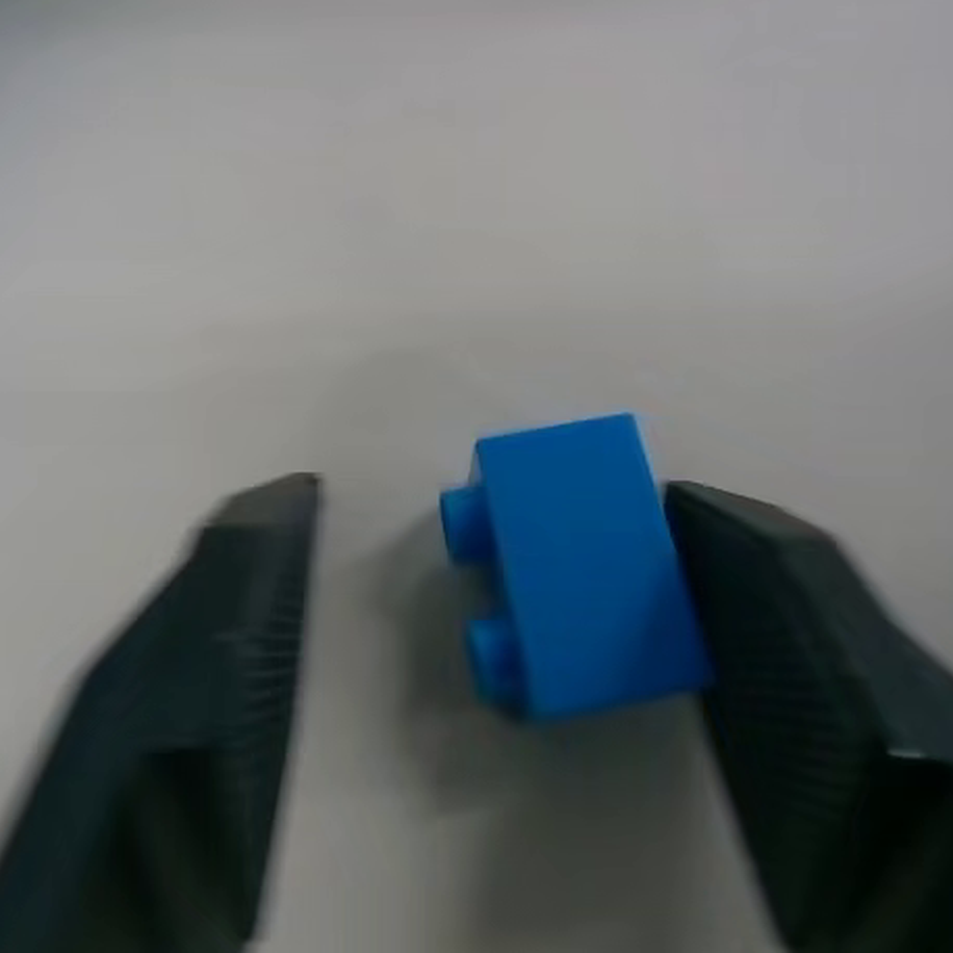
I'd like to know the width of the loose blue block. 20 mm, roughly.
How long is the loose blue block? It measures roughly 31 mm.
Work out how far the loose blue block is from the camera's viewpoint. That's 88 mm.
